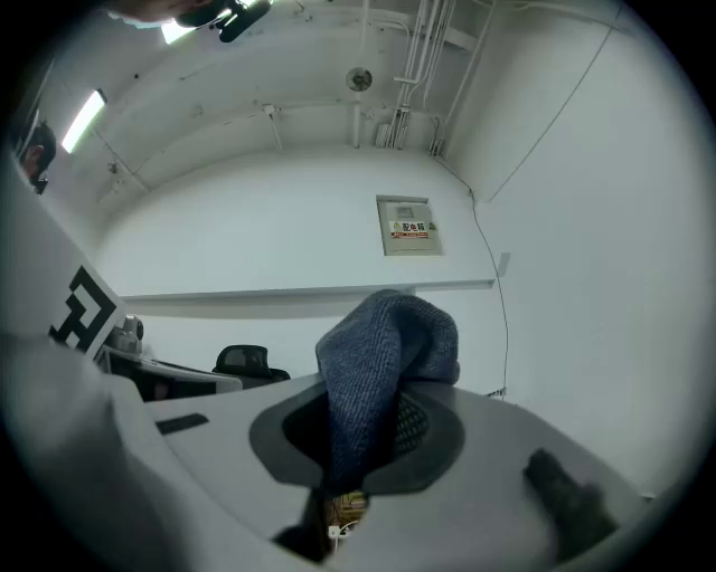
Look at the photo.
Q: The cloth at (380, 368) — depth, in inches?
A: 2.6 in
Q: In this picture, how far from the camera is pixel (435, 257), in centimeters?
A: 111.3 cm
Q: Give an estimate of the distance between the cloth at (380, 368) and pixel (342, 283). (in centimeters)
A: 94.8 cm
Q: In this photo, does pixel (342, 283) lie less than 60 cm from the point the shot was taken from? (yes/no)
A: no
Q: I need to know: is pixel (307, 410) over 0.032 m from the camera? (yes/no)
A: yes
